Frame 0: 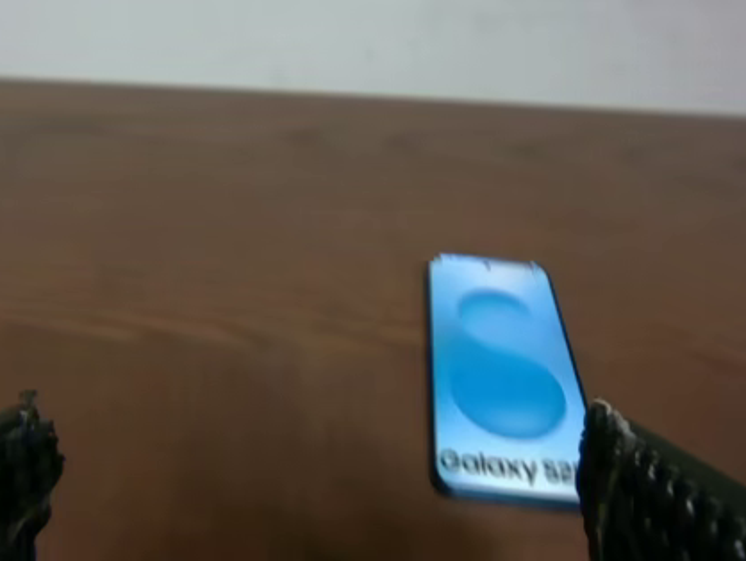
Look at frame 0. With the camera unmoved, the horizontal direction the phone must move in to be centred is left.
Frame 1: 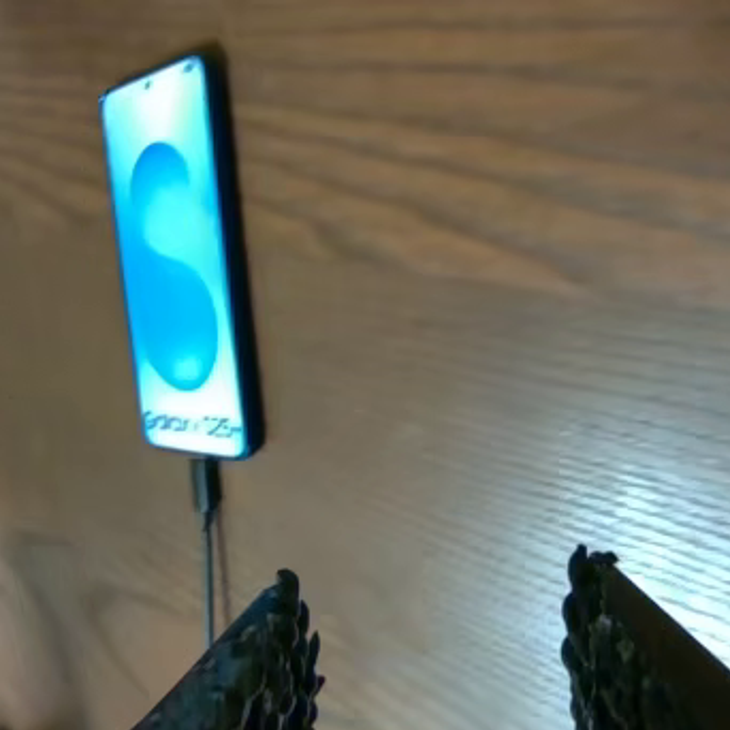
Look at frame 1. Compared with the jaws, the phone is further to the left in the image.
